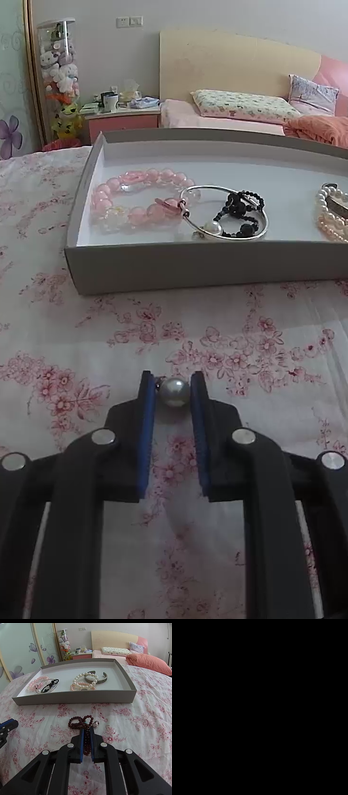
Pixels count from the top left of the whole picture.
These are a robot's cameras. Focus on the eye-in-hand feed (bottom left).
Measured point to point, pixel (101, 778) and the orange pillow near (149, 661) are 121.8cm apart.
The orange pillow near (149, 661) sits 67.3cm from the camera.
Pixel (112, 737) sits 11.6cm from the camera.
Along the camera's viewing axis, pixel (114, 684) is 19.8cm out.
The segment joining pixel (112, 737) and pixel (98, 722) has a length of 3.5cm.
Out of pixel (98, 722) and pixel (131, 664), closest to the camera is pixel (98, 722).
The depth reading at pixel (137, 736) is 11.0cm.
